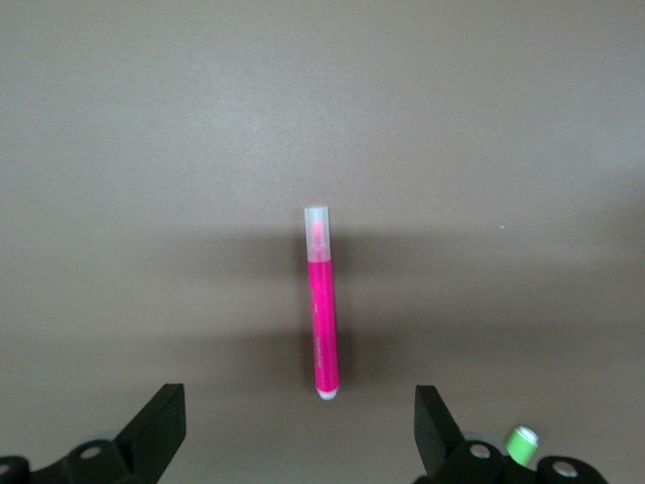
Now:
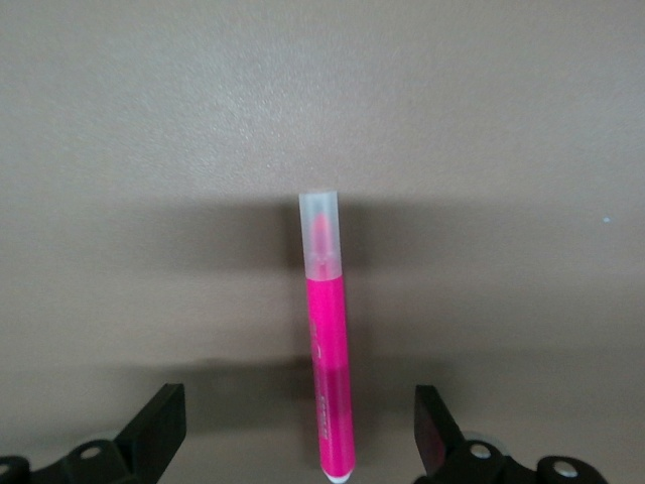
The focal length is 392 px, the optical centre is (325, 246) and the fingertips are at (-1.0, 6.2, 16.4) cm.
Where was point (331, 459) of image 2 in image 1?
[322, 380]
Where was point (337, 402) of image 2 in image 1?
[327, 343]
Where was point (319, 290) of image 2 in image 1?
[316, 268]
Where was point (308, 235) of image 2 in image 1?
[310, 234]
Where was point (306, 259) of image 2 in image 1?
[308, 250]
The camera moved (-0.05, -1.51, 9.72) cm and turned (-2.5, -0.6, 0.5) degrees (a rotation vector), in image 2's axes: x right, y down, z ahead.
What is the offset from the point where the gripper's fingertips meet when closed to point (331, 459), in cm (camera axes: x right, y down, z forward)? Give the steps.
Same point in image 1: (322, 380)
Lens distortion: small
Corrected for the turn = (322, 380) rotated by (2.5, 0.6, -0.5) degrees = (327, 361)
Parallax in y = 361 - 459 = -98 px
Pixels from centre = 361 - 246 = 115 px
Depth = (focal length * move down - pixels from centre * move ahead) / parallax = (392 * (-1.51) - 115 * 9.72) / (-98) = (-591.92 - 1117.8) / (-98) = -1709.72 / (-98) = 17.4 cm
Right of the camera = (x - centre x) * depth / focal length = (331 - 325) * 17.4 / 392 = 0.3 cm
Down from the camera = (y - centre y) * depth / focal length = (459 - 246) * 17.4 / 392 = 9.5 cm
From the fingertips = (right, down, depth) - fingertips = (0.3, 9.5, 17.4) - (-1.0, 6.2, 16.4) = (1.3, 3.3, 1.0) cm
Between the fingers? no
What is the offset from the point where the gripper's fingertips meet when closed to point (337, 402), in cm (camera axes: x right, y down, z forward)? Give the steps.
Same point in image 1: (327, 343)
Lens distortion: small
Corrected for the turn = (327, 343) rotated by (2.5, 0.6, -0.5) degrees = (332, 325)
Parallax in y = 325 - 402 = -77 px
Pixels from centre = 325 - 246 = 79 px
Depth = (focal length * move down - pixels from centre * move ahead) / parallax = (392 * (-1.51) - 79 * 9.72) / (-77) = (-591.92 - 767.88) / (-77) = -1359.8 / (-77) = 17.7 cm
Right of the camera = (x - centre x) * depth / focal length = (337 - 325) * 17.7 / 392 = 0.5 cm
Down from the camera = (y - centre y) * depth / focal length = (402 - 246) * 17.7 / 392 = 7.0 cm
From the fingertips = (right, down, depth) - fingertips = (0.5, 7.0, 17.7) - (-1.0, 6.2, 16.4) = (1.5, 0.8, 1.3) cm
Between the fingers? maybe
